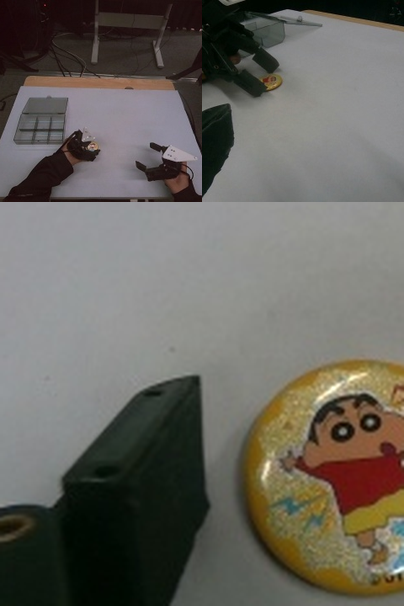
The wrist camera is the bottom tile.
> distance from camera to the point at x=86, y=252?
Its depth is about 14.1 centimetres.
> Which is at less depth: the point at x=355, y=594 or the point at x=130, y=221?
The point at x=355, y=594 is in front.
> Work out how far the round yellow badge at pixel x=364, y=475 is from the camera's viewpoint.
Roughly 9.9 centimetres from the viewpoint.
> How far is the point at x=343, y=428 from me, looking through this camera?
It's roughly 10.3 centimetres from the lens.
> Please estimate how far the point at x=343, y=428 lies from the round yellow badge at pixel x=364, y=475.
I'd say 1.0 centimetres.
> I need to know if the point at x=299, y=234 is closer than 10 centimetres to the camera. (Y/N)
N.
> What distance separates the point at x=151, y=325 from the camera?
Roughly 12.9 centimetres.
